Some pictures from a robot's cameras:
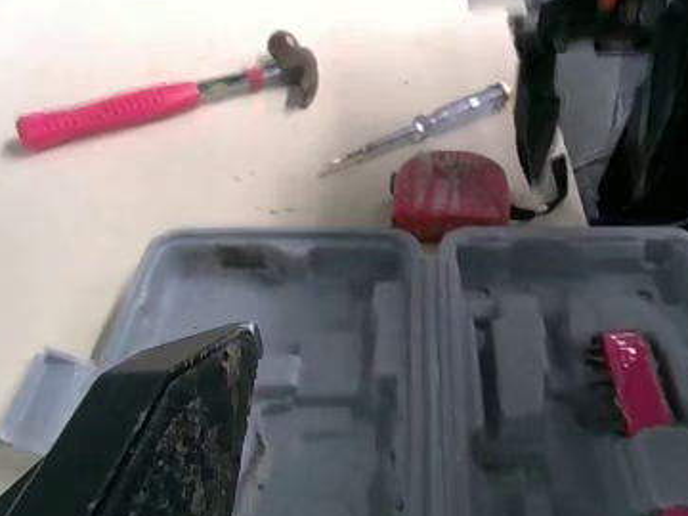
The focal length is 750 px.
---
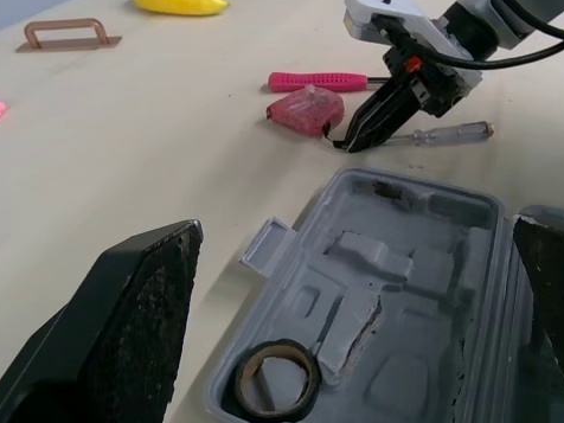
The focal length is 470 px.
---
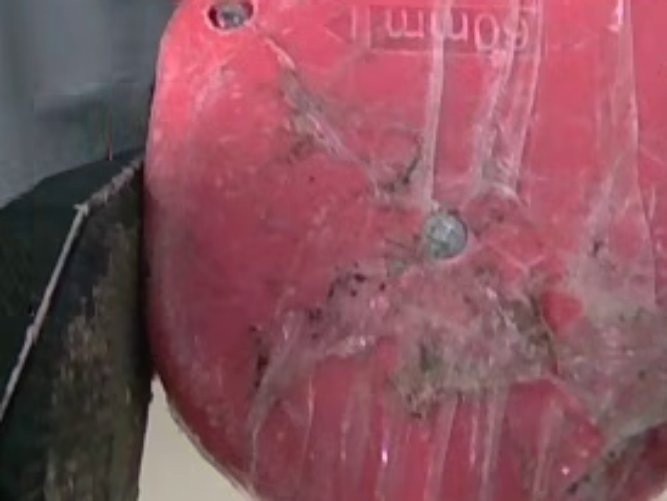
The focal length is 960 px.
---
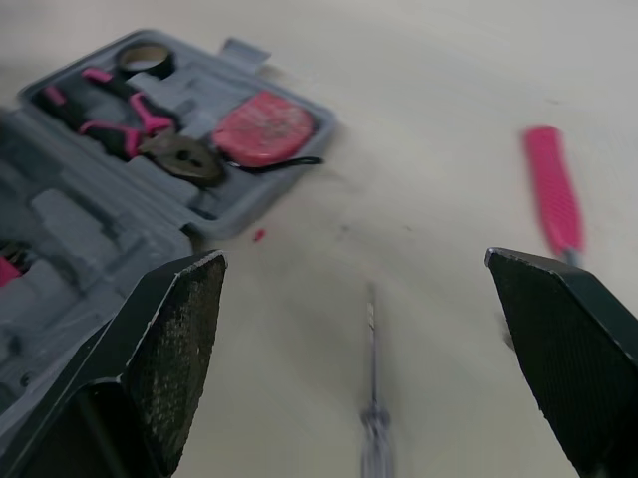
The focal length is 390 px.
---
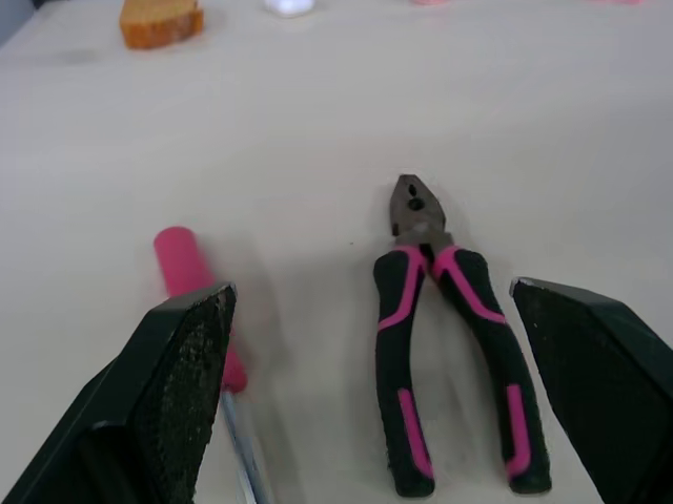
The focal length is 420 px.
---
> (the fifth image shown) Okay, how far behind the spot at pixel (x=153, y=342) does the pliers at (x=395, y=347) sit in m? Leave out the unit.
0.089
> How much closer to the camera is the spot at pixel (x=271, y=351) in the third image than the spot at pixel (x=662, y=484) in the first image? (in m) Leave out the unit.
0.143
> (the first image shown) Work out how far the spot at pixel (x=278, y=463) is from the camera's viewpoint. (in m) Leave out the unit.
0.258
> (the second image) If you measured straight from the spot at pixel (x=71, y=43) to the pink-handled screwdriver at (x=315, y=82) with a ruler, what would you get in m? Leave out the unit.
0.341
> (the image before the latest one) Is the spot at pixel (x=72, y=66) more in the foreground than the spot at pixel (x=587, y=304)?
no
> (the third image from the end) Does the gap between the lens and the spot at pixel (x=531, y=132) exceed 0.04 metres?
yes
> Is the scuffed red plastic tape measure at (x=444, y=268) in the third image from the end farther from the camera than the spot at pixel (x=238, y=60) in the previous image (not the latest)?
no
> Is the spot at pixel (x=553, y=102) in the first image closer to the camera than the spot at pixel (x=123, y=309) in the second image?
no
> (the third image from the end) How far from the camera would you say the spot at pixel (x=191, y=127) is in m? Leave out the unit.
0.090
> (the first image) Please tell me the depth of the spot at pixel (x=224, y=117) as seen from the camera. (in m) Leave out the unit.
0.449
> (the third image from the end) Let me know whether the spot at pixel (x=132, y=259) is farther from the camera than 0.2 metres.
no
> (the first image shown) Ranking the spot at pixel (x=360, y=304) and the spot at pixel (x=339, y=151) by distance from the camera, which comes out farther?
spot at pixel (x=339, y=151)
